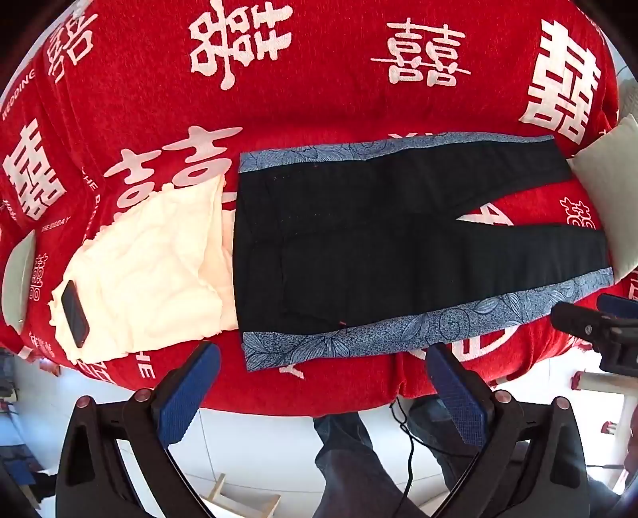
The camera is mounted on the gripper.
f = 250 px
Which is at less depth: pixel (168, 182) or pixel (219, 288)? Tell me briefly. Between pixel (168, 182) and pixel (219, 288), the one closer to the camera is pixel (219, 288).
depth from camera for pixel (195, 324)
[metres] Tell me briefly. In this image, the depth of pixel (195, 324) is roughly 0.304m.
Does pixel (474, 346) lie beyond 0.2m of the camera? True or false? true
